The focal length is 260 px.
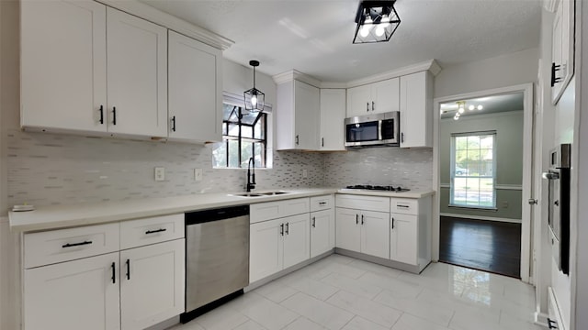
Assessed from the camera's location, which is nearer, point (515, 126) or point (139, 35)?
point (139, 35)

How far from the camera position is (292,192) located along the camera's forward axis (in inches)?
120

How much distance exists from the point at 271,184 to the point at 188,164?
118cm

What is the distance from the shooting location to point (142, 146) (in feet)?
7.58

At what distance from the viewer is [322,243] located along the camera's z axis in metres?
3.30

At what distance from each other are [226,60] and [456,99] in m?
2.76

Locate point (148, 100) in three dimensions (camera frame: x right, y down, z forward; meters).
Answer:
(-1.13, -0.50, 2.03)

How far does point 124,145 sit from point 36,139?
53cm

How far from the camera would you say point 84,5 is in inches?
67.8

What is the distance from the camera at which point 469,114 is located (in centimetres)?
600

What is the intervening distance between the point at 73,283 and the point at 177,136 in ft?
3.96

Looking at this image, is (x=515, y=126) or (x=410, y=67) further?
(x=515, y=126)

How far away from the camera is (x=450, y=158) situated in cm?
645

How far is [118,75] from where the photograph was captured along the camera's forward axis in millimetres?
1877

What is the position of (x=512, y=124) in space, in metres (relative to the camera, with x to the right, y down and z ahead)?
(4.75, -0.89, 5.71)

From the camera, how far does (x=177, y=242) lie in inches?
74.6

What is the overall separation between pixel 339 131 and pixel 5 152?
330 centimetres

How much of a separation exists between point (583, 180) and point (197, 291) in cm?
230

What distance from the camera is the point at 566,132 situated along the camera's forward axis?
3.98 feet

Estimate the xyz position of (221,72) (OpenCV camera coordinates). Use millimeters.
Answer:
(-697, -892, 2533)

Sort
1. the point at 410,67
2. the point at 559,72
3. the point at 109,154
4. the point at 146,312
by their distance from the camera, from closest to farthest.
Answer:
the point at 559,72 < the point at 146,312 < the point at 109,154 < the point at 410,67

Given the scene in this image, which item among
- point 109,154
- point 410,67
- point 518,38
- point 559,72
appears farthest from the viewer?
point 410,67

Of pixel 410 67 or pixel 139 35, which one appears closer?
pixel 139 35
